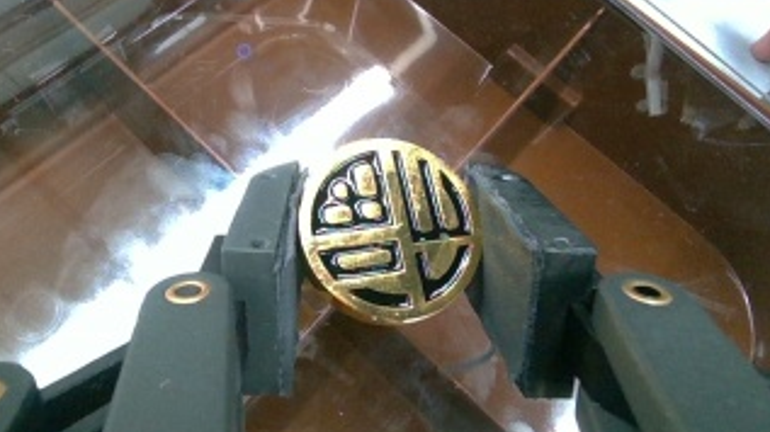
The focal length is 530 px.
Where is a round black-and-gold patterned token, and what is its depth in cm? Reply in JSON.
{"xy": [389, 229], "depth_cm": 9.3}
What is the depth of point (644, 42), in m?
0.170
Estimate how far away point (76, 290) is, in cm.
16.5
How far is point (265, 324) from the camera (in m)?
0.076
